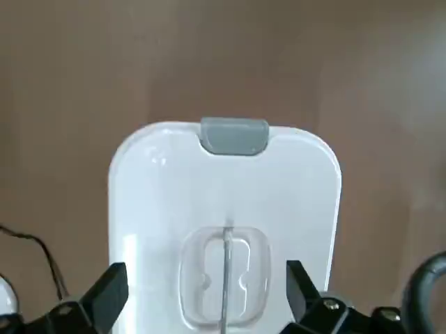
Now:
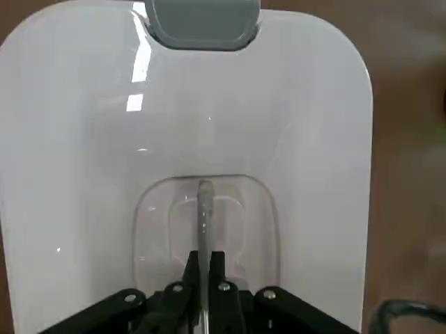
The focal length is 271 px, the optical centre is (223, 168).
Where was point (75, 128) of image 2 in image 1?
out of view
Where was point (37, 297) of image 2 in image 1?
out of view
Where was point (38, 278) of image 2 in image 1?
out of view
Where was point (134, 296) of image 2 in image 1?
on the gripper
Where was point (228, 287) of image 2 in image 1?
on the gripper
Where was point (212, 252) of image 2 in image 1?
on the gripper
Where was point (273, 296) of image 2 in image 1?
on the gripper
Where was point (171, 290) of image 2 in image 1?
on the gripper
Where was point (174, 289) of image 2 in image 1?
on the gripper
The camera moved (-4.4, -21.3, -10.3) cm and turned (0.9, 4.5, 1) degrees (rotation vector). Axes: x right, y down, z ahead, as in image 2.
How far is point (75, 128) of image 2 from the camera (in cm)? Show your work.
In image 1: out of view, so can't triangulate
Depth: about 14.8 cm
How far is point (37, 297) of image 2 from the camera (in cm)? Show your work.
In image 1: out of view, so can't triangulate
Depth: about 15.2 cm
